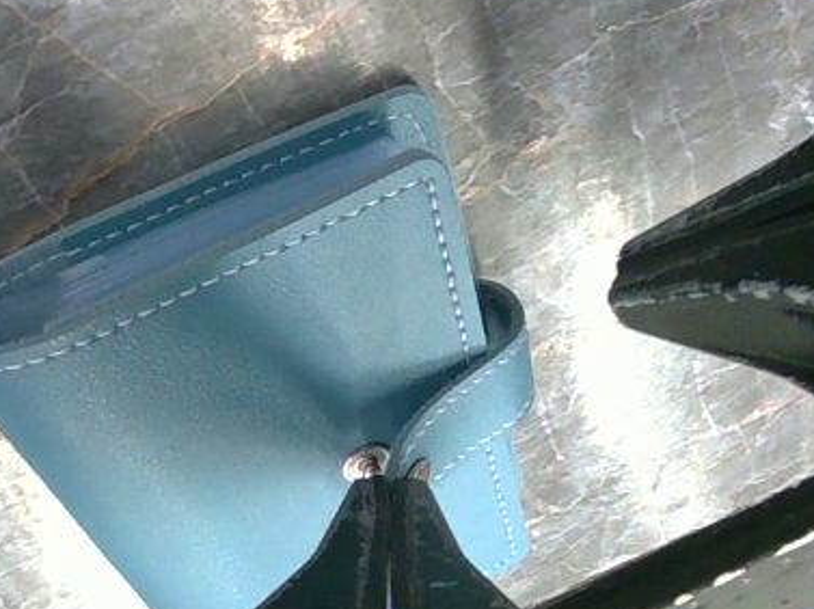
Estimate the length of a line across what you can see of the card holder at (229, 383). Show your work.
True span ~ 7.8 cm
Edges: (58, 498), (516, 300)
Span in pixels = sqrt((516 - 58)**2 + (498 - 300)**2) = 499 px
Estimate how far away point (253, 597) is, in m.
0.160
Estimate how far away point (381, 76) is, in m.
0.139
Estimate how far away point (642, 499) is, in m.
0.245
